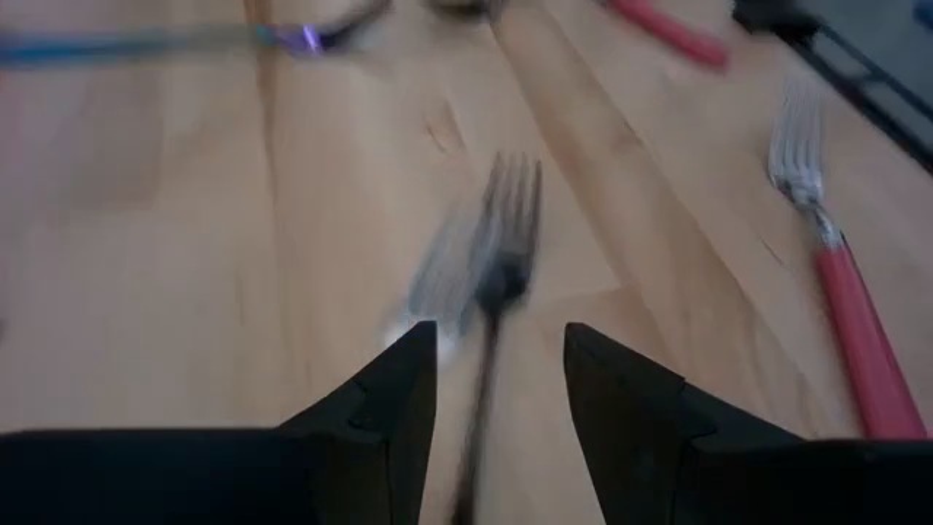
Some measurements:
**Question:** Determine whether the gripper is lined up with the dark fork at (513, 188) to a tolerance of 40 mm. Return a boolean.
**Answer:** true

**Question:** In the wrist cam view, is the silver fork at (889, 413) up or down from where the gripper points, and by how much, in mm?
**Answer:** 51 mm down

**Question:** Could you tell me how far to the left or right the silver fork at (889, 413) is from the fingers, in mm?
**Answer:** 141 mm to the right

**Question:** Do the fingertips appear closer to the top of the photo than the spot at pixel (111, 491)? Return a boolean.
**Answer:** true

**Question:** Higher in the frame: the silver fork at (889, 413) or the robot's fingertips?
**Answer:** the robot's fingertips

